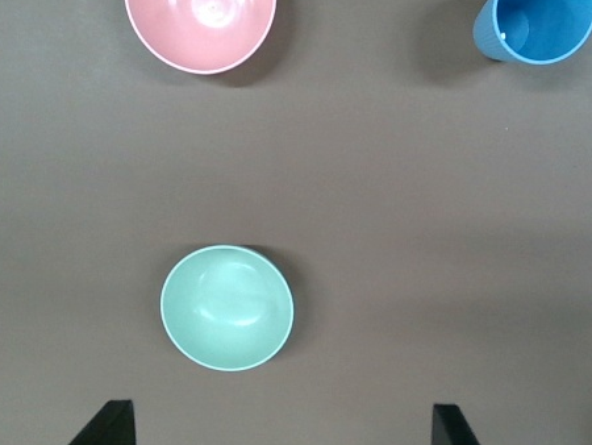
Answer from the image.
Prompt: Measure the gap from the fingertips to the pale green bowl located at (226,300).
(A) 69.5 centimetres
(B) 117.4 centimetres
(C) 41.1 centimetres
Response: C

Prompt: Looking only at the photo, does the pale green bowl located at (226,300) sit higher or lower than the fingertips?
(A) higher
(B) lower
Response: A

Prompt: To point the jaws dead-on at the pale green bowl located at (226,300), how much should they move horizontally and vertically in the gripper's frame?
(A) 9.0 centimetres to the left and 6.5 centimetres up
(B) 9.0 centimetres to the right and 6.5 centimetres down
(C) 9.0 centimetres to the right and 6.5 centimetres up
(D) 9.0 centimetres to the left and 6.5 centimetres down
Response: D

